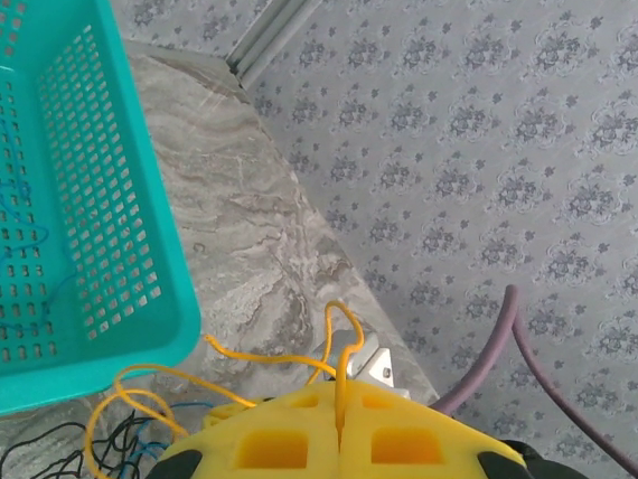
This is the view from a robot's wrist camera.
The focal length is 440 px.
Question: Please identify which of the point at 616,157 and the point at 75,413 is nearest the camera. Use a full sentence.
Answer: Depth-wise, of the point at 616,157 and the point at 75,413, the nearer is the point at 75,413.

Question: how far away is the point at 419,22 from the camera in this shot
Use a full sentence.
Answer: The point at 419,22 is at a depth of 590 mm.

Question: Depth-wise, which is further back, the point at 497,406 or the point at 608,331? Use a full sentence.
Answer: Of the pair the point at 497,406 and the point at 608,331, the one farther out is the point at 497,406.

Question: What depth would a depth sensor at the camera report for the point at 255,186? Use a full sentence.
Answer: The distance between the lens and the point at 255,186 is 567 mm.

Question: How distant is the point at 255,186 from the point at 497,406? Use a full sentence.
Answer: The straight-line distance between the point at 497,406 and the point at 255,186 is 478 mm.

Question: How far is the point at 411,383 from where the picture was taken? Use a full sentence.
Answer: The picture puts the point at 411,383 at a depth of 580 mm.

